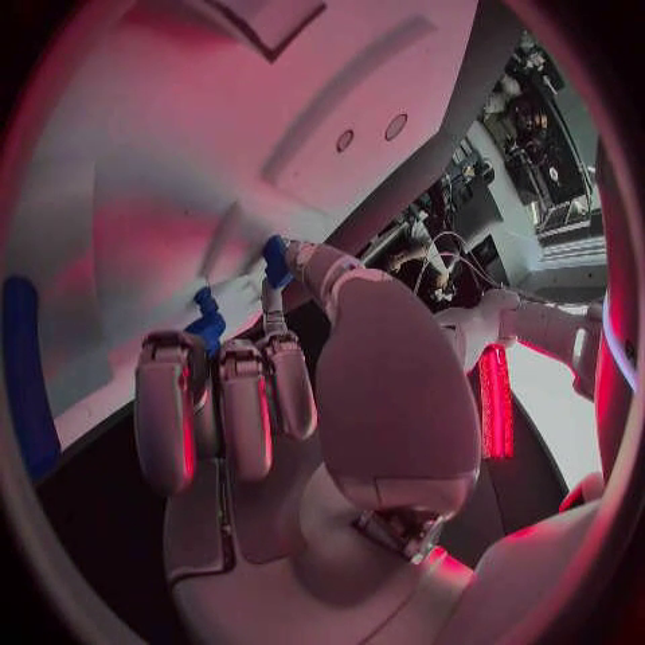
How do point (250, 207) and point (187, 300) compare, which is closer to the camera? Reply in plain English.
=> Between point (250, 207) and point (187, 300), the one closer to the camera is point (250, 207).
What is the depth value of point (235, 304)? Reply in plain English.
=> The camera is separated from point (235, 304) by 0.195 meters.
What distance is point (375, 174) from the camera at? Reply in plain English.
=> From where the picture was taken, point (375, 174) is about 0.152 meters away.
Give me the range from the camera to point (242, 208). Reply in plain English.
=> Point (242, 208) appears at a camera distance of 0.086 meters.
